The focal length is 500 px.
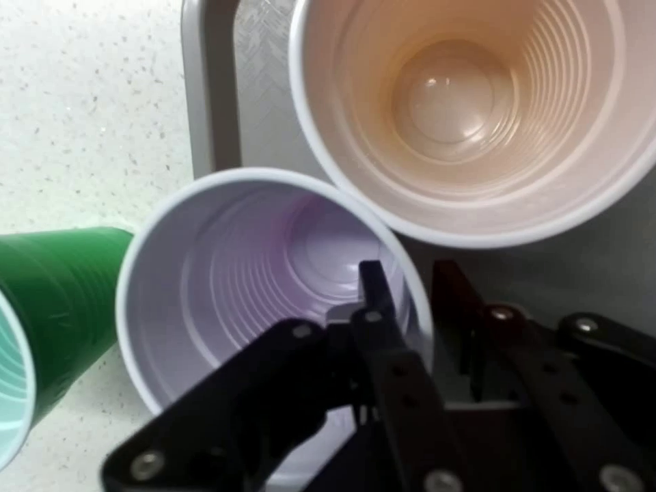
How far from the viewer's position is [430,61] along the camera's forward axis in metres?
0.229

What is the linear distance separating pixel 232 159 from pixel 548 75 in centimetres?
14.6

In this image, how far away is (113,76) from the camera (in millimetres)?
256

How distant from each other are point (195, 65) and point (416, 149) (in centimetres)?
11.5

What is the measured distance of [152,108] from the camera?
25.6cm

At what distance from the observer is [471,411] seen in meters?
0.098

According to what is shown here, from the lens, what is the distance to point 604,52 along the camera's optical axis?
14.8 centimetres

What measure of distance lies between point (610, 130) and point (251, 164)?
0.163 meters

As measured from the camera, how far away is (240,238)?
19.8cm

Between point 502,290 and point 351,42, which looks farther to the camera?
point 502,290

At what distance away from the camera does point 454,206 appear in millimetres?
145

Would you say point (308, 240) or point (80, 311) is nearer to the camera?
point (80, 311)

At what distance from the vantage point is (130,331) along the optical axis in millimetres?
148

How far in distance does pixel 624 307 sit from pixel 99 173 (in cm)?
27.1

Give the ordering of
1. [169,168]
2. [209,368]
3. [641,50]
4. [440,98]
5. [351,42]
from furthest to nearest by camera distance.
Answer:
[169,168] > [440,98] > [209,368] > [351,42] > [641,50]

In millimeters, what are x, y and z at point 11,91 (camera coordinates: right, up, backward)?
(-170, 83, -266)

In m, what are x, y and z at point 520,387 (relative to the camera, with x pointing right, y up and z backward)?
(0.037, -0.027, -0.096)

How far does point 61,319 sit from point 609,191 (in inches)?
6.96

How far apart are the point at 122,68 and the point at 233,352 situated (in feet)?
0.535

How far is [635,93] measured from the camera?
0.132m

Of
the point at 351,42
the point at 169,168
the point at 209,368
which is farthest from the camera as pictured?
the point at 169,168

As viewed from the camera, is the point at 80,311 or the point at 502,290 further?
the point at 502,290

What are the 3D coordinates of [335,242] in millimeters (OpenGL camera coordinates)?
(4, 2, -244)
